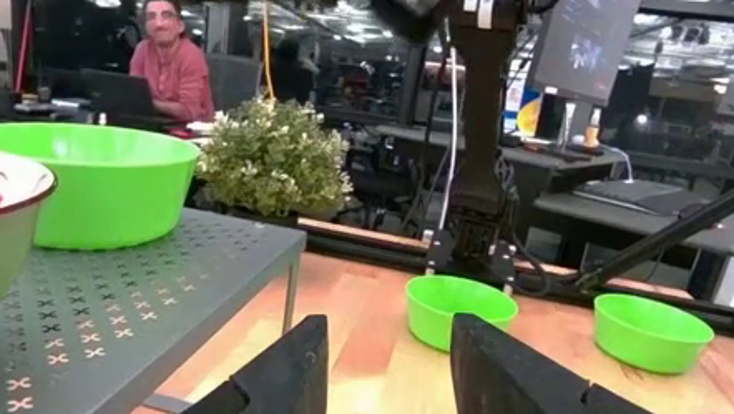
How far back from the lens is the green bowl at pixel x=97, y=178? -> 268 millimetres.
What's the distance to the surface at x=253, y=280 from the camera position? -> 261 millimetres.
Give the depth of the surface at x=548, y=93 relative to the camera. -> 1275 millimetres.
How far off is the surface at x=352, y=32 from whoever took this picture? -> 3166 millimetres.
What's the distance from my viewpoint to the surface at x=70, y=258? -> 250 millimetres.
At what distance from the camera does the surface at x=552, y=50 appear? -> 1126 millimetres.
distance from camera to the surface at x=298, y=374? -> 76 millimetres.
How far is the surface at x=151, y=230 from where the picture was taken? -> 295 millimetres.
